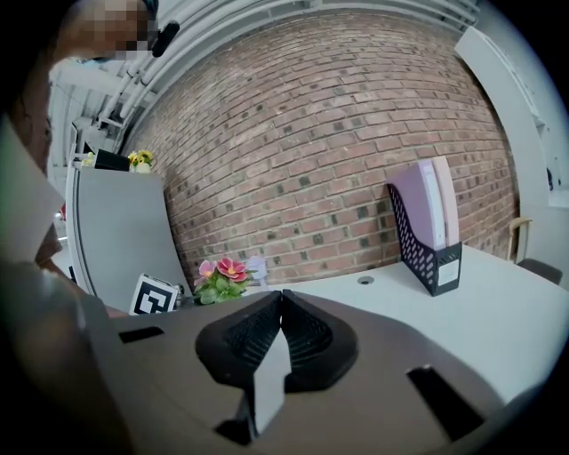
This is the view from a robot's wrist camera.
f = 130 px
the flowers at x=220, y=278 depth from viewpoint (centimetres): 22
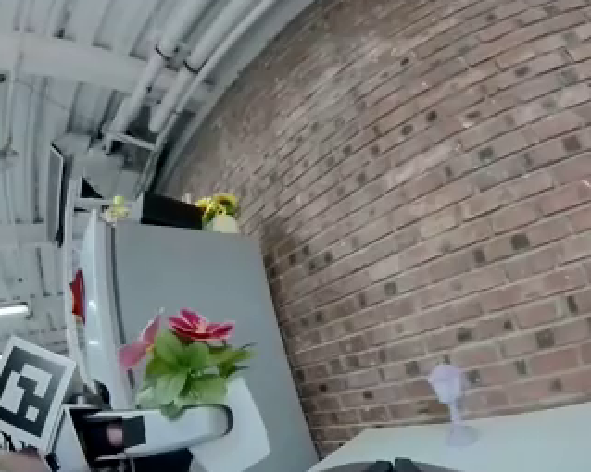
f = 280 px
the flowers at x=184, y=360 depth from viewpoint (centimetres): 21
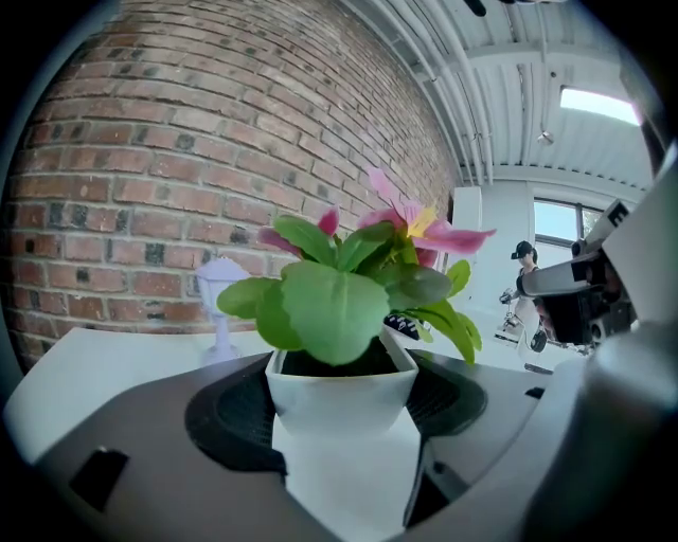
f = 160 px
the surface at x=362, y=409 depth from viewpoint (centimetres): 6
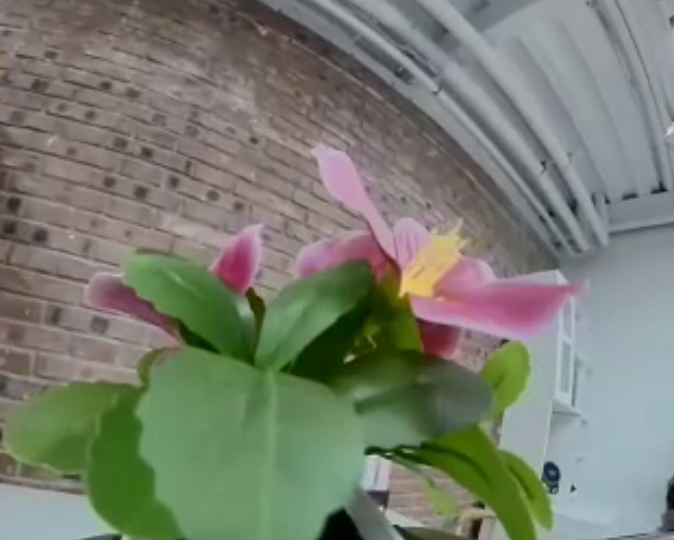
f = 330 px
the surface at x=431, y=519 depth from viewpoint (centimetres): 119
